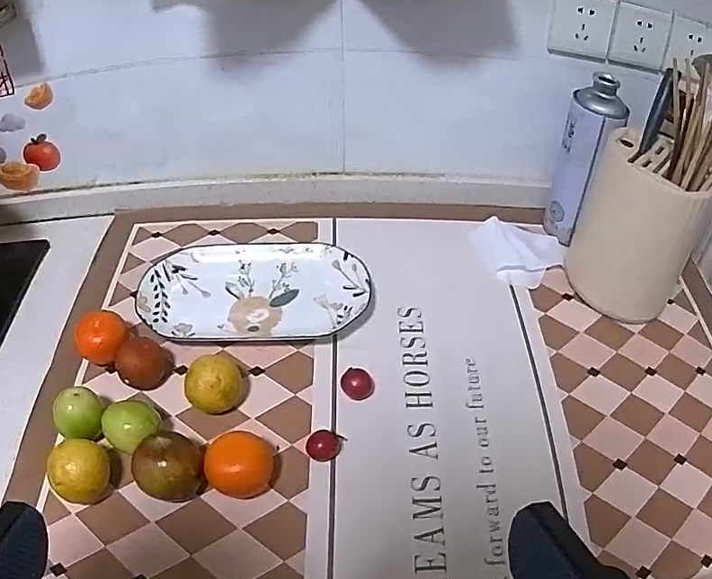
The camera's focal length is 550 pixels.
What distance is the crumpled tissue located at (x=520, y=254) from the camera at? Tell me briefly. Roughly 71.4 centimeters.
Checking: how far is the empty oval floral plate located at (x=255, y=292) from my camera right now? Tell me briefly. Estimated at 64.9 centimeters.
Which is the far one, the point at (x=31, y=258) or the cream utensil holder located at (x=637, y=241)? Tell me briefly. The point at (x=31, y=258) sits farther back.
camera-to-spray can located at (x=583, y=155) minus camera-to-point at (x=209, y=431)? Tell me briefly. By about 13.8 centimeters.
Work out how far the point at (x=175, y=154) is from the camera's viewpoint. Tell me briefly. The depth is 73.2 centimeters.
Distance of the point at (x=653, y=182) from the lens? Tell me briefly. It's roughly 53.0 centimeters from the lens.
